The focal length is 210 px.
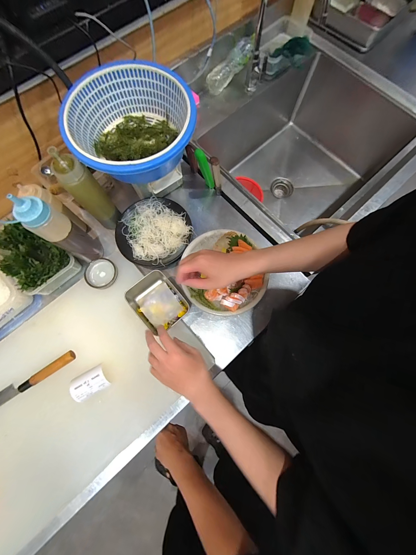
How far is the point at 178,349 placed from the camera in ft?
1.313

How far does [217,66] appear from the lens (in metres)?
0.707

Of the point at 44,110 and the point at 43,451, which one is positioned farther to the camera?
the point at 44,110

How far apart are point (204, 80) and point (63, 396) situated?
102.8cm

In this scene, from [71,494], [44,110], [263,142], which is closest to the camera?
[71,494]

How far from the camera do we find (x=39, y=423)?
482 mm

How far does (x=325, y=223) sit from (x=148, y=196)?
1.733 ft

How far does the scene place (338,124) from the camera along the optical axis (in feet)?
3.272

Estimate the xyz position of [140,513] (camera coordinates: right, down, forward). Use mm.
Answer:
(-346, 1216, 1089)

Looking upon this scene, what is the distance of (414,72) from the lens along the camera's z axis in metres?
0.906

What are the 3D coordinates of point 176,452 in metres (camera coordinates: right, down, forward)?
(-0.072, 0.407, 0.491)

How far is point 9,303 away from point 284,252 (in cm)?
65.2

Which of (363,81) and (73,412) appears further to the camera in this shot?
(363,81)

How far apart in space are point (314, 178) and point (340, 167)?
0.168 m

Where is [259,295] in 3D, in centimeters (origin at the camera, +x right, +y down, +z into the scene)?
(13.2, 4.5, 54.6)

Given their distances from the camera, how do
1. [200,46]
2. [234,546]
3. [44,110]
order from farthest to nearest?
[200,46] → [44,110] → [234,546]

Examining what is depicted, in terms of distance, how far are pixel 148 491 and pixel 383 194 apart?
1.693 metres

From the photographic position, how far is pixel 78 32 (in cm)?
43.9

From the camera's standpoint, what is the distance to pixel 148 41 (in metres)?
0.532

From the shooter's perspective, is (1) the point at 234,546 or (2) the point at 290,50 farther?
(2) the point at 290,50

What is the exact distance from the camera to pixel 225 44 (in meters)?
0.693

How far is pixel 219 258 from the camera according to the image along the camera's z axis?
1.261 feet

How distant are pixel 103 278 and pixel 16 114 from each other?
0.430 m
